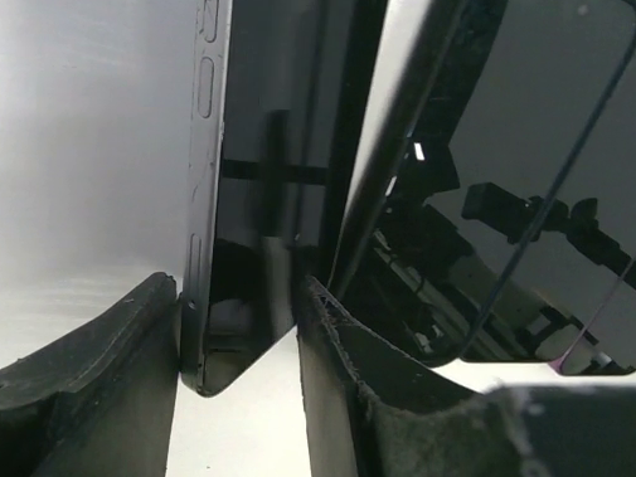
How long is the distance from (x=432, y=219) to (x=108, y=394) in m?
0.140

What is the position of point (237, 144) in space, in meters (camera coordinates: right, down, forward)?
(-0.018, -0.021, 0.121)

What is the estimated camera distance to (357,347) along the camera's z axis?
0.094 meters

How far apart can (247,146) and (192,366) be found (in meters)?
0.057

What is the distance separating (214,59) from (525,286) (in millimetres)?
178

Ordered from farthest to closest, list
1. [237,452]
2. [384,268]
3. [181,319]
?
[237,452]
[384,268]
[181,319]

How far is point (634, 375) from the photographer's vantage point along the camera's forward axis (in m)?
0.343

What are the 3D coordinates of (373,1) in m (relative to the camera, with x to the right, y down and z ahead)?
(0.014, -0.061, 0.142)

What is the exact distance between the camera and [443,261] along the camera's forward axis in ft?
0.683

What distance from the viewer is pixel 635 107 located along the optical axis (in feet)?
0.680

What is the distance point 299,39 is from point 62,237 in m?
0.087

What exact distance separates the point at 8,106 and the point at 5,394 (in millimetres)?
89

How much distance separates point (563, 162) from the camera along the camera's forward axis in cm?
20.7

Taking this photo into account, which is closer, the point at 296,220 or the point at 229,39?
the point at 229,39

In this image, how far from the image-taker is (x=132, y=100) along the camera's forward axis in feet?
0.458

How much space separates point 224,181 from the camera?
0.121 meters

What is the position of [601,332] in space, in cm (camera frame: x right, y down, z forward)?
(13.7, 4.6, 28.4)

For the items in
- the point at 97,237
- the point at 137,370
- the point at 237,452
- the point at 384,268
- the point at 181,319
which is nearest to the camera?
the point at 137,370

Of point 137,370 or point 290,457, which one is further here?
point 290,457

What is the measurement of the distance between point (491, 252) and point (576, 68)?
7.0 cm

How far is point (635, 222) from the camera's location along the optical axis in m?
0.244

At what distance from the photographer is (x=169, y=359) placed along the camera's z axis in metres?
0.123

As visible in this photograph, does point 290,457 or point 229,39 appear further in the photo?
point 290,457
